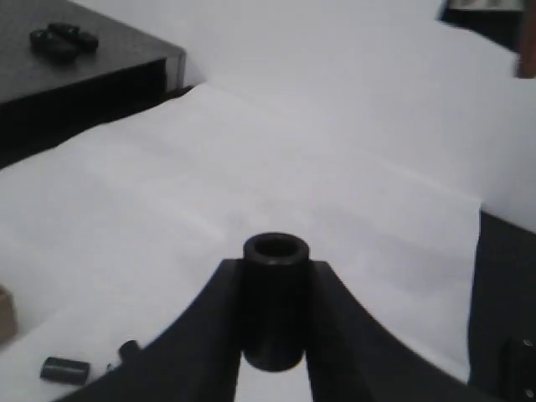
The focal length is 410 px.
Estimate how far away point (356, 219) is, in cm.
58.6
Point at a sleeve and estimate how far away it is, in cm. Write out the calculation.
Location: (275, 322)
Edge pixels: (275, 233), (275, 371)
Apparent span = 371 - 233 = 138 px
Actual span ≈ 3.6 cm
Distance from the camera = focal length × actual span / apparent span = 410 × 3.6 / 138 = 10.7 cm
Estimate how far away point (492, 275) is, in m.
0.567
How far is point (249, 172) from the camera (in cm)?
61.2
